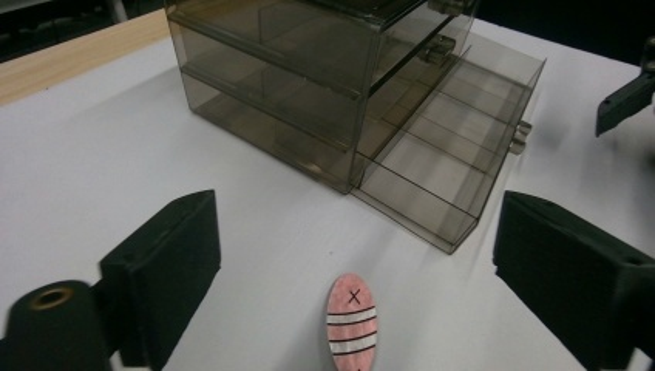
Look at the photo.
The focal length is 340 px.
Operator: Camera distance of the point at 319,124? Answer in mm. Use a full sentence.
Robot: The depth of the point at 319,124 is 178 mm.
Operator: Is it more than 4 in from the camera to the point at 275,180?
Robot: Yep
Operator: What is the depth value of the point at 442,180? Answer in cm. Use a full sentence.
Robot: Measured from the camera, the point at 442,180 is 22.4 cm away.
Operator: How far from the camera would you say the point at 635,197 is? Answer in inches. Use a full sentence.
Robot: The point at 635,197 appears at a camera distance of 9.2 in.
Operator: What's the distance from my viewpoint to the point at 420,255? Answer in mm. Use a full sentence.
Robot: The z-distance from the camera to the point at 420,255 is 185 mm.
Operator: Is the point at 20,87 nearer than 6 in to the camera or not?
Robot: Nope
